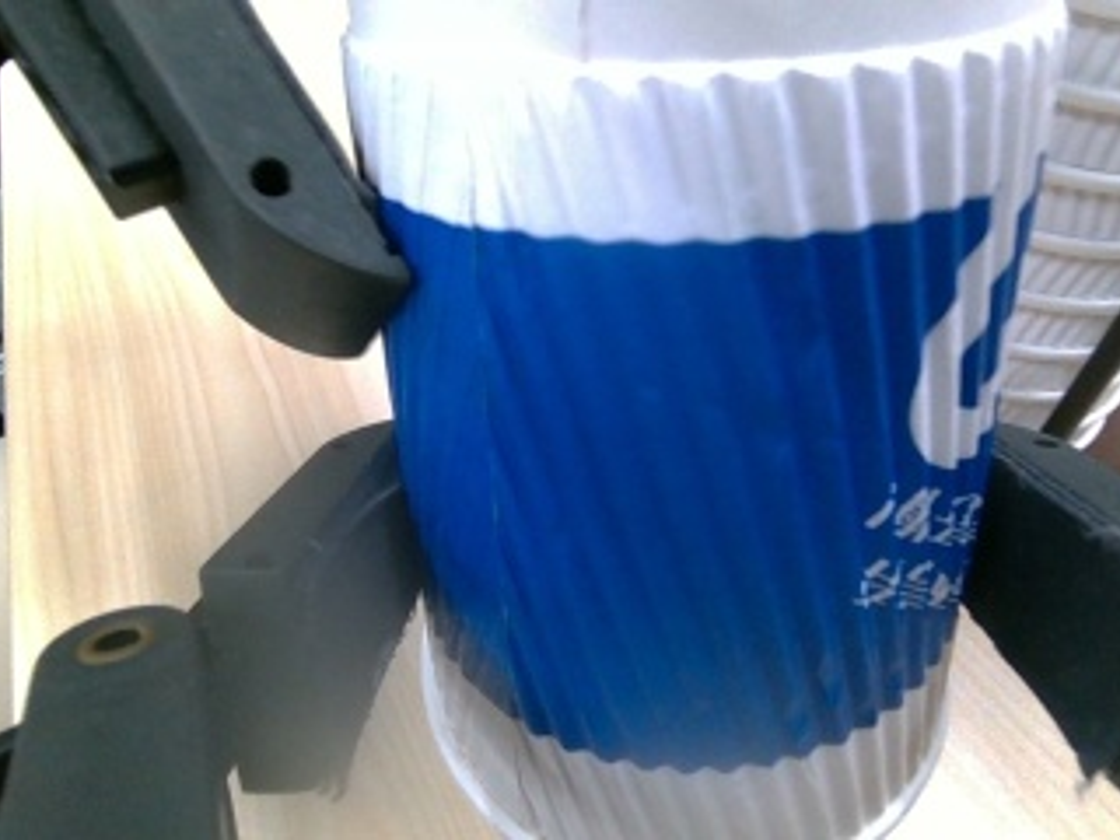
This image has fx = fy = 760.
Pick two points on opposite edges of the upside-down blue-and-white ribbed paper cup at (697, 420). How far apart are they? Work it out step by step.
Actual span ≈ 5.3 cm
Opposite edges: (397, 420), (992, 420)
Span in the image = 992 − 397 = 595 px
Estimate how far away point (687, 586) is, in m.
0.062
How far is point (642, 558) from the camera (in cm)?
6.1
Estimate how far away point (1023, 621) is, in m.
0.083
